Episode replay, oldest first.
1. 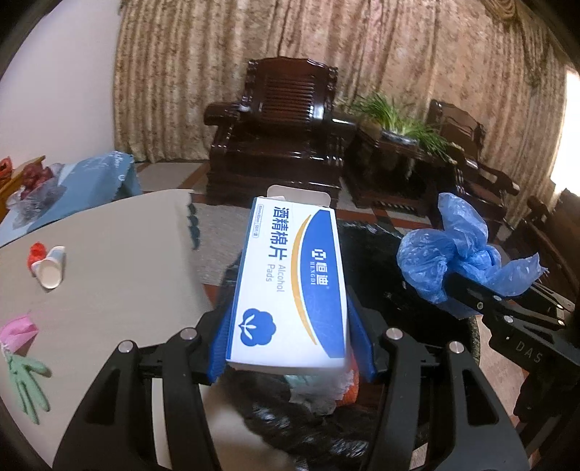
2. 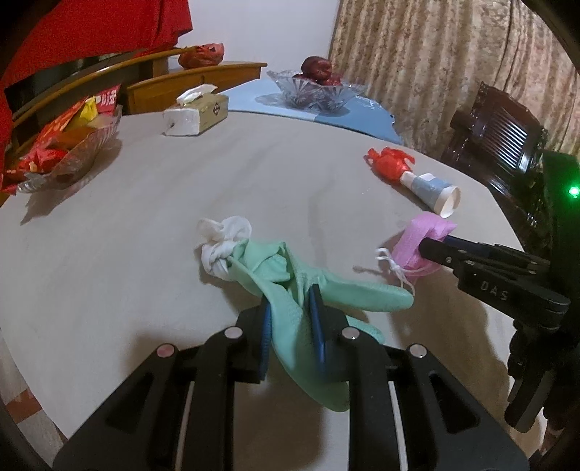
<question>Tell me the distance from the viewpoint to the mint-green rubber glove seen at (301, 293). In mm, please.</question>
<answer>That's 114 mm.</answer>
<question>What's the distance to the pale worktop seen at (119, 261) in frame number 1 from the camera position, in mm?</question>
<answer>About 270 mm.</answer>
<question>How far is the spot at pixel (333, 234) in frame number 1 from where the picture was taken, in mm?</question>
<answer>132 mm or so.</answer>
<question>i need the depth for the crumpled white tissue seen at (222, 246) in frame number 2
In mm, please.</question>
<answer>Close to 134 mm.</answer>
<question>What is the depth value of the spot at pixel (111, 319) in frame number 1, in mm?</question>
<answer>Depth: 196 mm.</answer>
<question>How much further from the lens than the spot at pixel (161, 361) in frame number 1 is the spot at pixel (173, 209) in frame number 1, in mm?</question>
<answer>It's 338 mm farther away.</answer>
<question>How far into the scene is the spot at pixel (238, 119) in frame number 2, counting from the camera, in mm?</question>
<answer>The camera is 417 mm from the spot at pixel (238, 119) in frame number 2.</answer>
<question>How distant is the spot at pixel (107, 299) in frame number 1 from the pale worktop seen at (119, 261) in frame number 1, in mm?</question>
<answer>About 75 mm apart.</answer>
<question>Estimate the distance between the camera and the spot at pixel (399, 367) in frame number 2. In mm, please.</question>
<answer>Its depth is about 62 mm.</answer>
